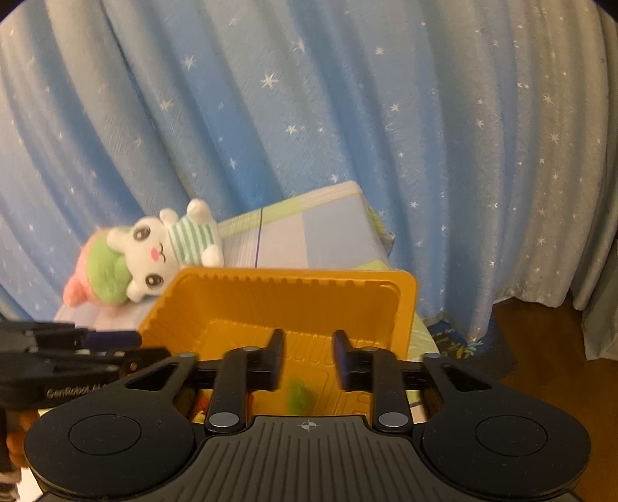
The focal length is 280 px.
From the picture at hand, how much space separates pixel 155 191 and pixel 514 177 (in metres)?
0.887

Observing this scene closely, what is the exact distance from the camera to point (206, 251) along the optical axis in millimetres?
418

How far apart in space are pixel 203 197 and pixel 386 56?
47.7 centimetres

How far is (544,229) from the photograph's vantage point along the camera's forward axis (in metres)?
0.731

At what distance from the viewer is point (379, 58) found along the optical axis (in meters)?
0.445

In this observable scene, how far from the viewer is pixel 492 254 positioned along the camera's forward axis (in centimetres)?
63.6

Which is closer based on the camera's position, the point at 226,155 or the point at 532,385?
the point at 226,155

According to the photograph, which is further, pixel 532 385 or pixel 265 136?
pixel 532 385

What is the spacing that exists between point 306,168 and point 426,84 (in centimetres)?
31.5

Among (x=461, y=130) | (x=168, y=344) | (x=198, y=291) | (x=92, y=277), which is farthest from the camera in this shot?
(x=461, y=130)

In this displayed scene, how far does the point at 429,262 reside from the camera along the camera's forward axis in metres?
0.806

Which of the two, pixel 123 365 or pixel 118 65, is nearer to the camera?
pixel 123 365

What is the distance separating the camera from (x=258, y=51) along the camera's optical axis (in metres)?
0.389

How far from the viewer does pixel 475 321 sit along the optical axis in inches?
33.02

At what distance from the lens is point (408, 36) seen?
0.403 m

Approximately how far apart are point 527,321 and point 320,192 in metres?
1.000

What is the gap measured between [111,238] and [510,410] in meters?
0.509

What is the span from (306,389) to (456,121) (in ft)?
1.883

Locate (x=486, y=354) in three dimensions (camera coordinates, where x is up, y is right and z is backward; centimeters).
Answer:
(-31.8, 65.7, -88.6)

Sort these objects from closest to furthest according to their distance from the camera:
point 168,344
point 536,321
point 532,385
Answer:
1. point 168,344
2. point 532,385
3. point 536,321

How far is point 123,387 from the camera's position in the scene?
0.062m

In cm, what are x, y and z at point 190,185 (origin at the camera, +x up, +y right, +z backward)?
(17.2, -24.7, -55.6)

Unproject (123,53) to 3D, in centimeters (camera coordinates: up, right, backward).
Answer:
(40.9, -35.2, -34.8)
